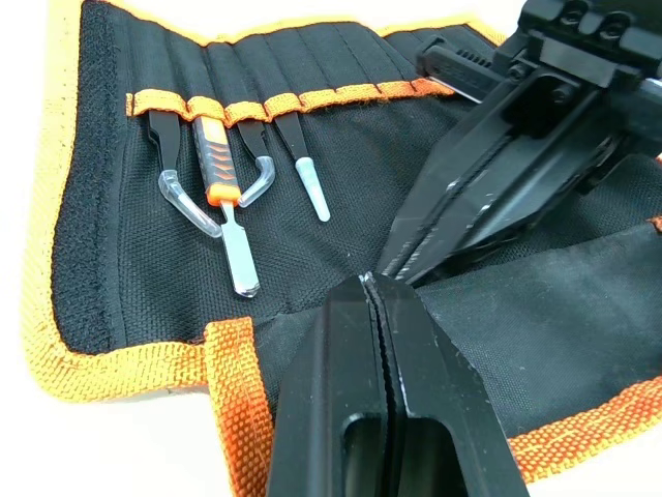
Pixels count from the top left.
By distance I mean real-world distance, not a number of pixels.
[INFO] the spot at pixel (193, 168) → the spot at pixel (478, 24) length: 18.1cm
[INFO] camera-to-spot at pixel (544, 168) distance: 11.6cm
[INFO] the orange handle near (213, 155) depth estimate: 13.1cm
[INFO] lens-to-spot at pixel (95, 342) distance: 9.0cm
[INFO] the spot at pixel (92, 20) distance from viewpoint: 16.4cm
